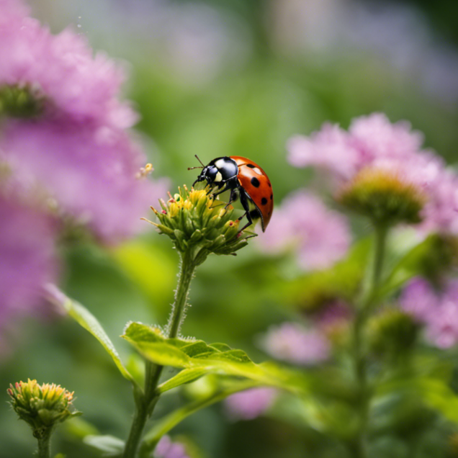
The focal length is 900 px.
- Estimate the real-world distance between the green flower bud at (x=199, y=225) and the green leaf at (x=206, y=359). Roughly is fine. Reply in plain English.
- Between the green flower bud at (x=199, y=225) and the green leaf at (x=206, y=359), the distance is 11 mm.
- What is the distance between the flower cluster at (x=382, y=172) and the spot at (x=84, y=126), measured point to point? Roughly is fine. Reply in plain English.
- The vector from the flower cluster at (x=382, y=172) to the spot at (x=84, y=126) has a length of 35 mm.
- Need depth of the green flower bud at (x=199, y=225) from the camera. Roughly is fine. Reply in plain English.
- By my estimate, the green flower bud at (x=199, y=225) is 74 mm from the camera.
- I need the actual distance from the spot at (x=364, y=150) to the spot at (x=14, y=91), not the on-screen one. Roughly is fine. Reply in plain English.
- The spot at (x=14, y=91) lies at a distance from the spot at (x=364, y=150) of about 39 mm.
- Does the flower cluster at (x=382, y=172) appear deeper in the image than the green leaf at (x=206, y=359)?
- Yep.
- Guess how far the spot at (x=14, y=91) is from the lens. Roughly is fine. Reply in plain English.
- The spot at (x=14, y=91) is at a depth of 69 mm.
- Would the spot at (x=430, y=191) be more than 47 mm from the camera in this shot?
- Yep.
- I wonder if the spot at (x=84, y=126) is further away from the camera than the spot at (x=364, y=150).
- Nope.
